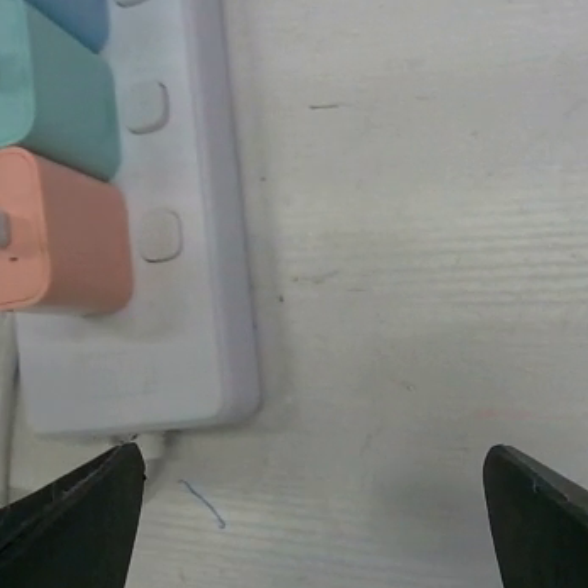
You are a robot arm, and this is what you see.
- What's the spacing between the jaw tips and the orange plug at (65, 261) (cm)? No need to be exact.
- I'd put it at 9 cm.
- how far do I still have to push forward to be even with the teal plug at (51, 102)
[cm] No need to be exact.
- 9 cm forward.
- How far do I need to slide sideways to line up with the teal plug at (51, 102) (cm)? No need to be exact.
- 7 cm to the left, more or less.
